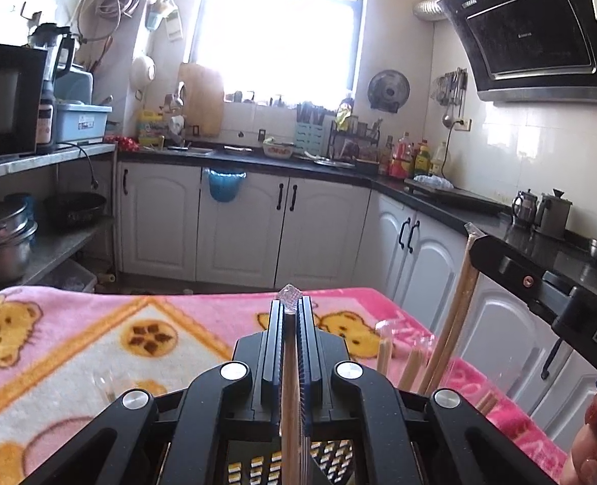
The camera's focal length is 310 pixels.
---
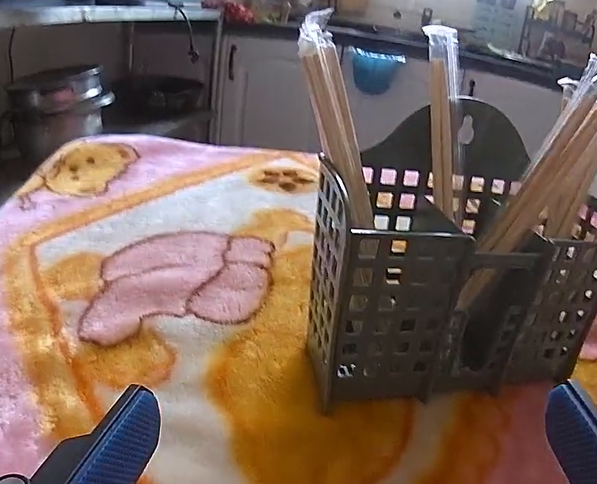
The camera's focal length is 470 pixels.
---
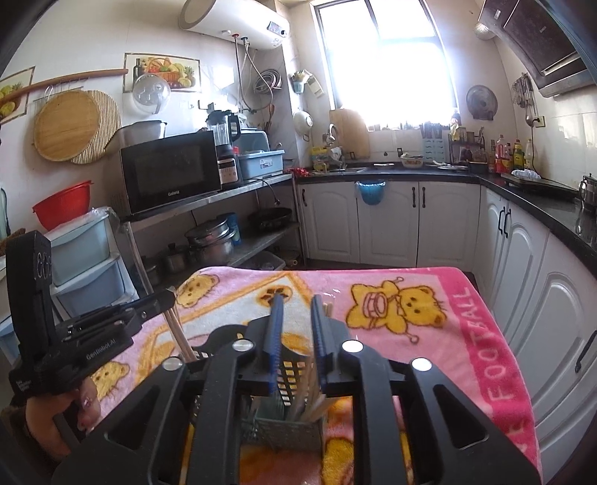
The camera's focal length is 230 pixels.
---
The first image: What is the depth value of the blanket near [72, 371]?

That's 303mm.

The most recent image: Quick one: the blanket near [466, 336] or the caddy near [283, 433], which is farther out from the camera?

The blanket, I'd say.

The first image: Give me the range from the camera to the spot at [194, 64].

That's 1645mm.

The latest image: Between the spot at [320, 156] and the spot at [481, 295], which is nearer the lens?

Pretty sure it's the spot at [481, 295].

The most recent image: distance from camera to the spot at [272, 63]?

The camera is 1495mm from the spot at [272, 63].

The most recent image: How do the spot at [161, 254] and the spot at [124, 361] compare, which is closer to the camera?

Going with the spot at [124, 361].

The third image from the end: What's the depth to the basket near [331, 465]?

It's about 197mm away.

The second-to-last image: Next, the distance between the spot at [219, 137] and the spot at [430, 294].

~1575mm

